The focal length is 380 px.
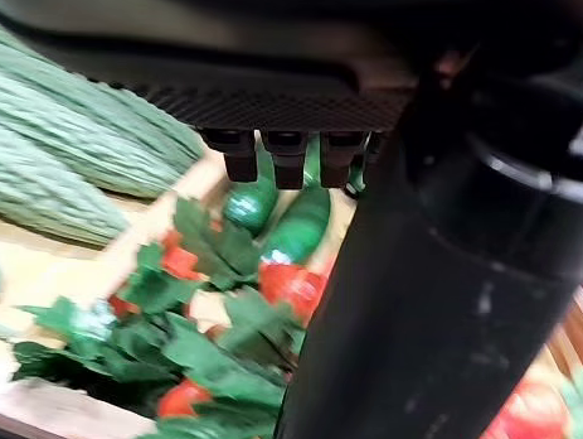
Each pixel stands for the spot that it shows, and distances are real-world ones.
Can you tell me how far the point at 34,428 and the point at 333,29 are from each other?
155 millimetres

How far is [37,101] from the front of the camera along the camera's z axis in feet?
0.912

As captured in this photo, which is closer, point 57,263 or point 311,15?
point 311,15

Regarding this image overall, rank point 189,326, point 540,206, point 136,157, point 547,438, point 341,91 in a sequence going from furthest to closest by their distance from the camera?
point 136,157, point 547,438, point 189,326, point 341,91, point 540,206

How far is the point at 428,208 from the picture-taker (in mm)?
53

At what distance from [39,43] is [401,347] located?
7.5 centimetres

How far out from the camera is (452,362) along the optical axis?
2.33 inches

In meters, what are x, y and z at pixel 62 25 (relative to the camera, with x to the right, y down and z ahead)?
(-0.032, -0.027, 0.057)

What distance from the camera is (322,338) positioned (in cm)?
7.3

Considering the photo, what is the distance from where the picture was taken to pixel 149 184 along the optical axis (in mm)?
289

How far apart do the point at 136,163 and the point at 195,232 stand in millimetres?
95

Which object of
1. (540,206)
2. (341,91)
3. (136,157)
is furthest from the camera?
(136,157)

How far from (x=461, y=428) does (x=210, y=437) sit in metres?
0.102

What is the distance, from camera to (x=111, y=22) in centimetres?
5.5

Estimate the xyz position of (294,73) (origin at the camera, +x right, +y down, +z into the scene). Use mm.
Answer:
(1, -23, 62)

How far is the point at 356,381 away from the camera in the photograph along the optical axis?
68mm

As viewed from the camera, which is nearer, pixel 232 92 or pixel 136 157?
pixel 232 92

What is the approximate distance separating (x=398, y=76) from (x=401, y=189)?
0.064ft

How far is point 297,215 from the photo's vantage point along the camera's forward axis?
0.311m

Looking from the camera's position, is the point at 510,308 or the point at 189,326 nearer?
the point at 510,308

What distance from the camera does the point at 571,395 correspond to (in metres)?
0.225

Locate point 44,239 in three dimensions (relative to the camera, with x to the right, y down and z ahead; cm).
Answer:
(-14.4, 1.2, 23.4)

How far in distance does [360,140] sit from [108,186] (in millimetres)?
218
